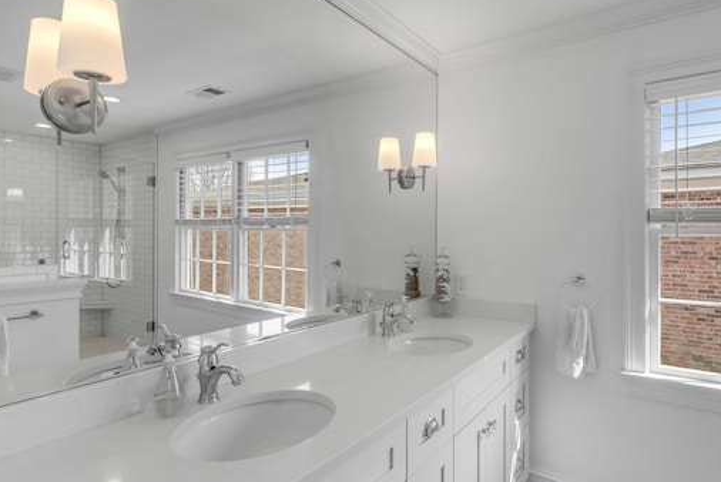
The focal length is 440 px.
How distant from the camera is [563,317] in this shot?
2149 millimetres

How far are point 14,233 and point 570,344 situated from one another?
2.15 m

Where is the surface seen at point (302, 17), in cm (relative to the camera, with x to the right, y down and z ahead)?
(-23, -90, 181)

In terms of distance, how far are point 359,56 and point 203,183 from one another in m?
1.06

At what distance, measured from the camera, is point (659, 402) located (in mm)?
1965

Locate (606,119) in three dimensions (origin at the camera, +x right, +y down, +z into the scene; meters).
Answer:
(1.19, -0.59, 2.09)

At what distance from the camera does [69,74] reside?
1.08m

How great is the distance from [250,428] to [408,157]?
1.64 metres

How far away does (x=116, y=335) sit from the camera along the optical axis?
1.27 m

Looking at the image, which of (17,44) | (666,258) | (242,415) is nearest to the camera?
(17,44)

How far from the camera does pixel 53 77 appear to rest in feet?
3.50

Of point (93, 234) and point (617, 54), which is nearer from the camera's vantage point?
point (93, 234)

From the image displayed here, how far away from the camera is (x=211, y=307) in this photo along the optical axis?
1.51m

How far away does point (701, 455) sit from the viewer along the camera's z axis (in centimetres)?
188

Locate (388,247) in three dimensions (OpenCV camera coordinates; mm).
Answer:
(152, 34, 2351)

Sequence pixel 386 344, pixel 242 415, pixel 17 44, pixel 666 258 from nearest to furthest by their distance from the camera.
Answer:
pixel 17 44, pixel 242 415, pixel 386 344, pixel 666 258

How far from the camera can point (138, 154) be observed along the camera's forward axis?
50.5 inches

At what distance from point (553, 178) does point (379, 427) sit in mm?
1667

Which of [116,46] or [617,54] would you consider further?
[617,54]

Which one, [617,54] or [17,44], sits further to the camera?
[617,54]

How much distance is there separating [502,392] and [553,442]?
60 cm

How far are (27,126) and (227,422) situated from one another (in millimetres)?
885

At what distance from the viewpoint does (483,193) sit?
2.48 m
